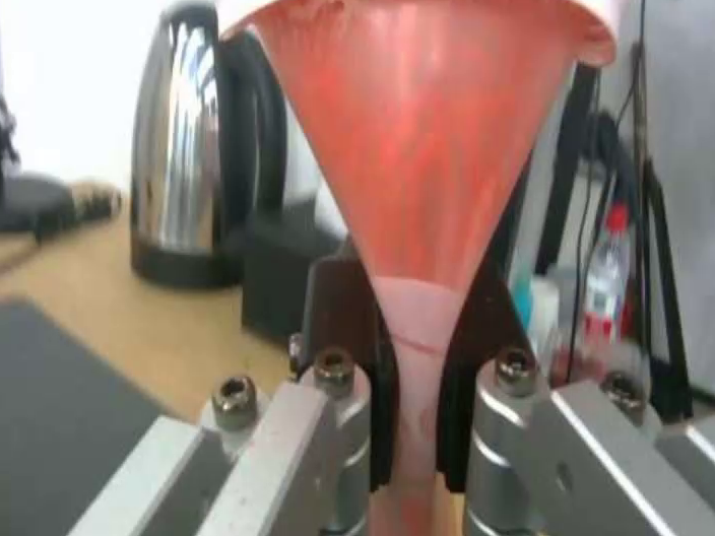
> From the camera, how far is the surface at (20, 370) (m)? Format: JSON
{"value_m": 0.386}
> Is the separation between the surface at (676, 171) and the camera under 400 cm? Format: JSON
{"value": true}
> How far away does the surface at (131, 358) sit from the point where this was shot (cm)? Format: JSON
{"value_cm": 42.6}
